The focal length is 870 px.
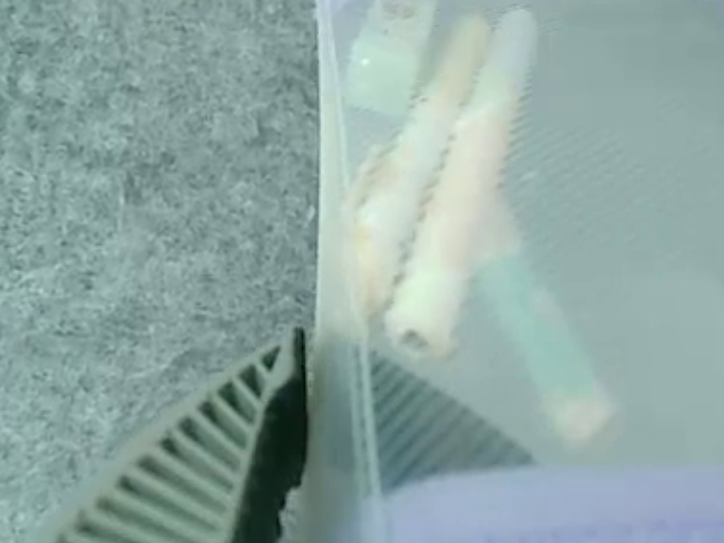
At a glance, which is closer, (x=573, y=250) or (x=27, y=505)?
(x=573, y=250)

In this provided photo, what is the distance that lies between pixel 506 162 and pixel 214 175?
0.10 m

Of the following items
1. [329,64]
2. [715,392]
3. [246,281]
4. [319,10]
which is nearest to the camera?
[715,392]

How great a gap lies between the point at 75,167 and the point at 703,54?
0.17 metres

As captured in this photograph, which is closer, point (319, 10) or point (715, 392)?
point (715, 392)

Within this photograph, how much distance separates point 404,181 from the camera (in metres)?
0.18

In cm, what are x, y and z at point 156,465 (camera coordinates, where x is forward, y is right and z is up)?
(8.4, -1.9, -1.8)

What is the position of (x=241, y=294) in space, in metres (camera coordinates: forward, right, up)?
(0.255, -0.035, -0.007)

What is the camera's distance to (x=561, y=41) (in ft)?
0.62

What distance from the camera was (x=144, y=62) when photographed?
0.24m

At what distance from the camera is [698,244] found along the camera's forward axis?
0.618ft

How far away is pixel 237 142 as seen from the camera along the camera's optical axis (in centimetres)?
24.7

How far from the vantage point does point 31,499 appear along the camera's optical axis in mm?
257

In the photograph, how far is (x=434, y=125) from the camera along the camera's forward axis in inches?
7.31

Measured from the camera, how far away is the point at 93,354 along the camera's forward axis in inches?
9.95

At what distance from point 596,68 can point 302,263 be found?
10.5cm

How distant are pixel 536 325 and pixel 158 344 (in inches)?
4.77

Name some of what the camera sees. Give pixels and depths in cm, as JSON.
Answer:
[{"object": "pouch", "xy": [686, 259], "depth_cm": 18.7}]
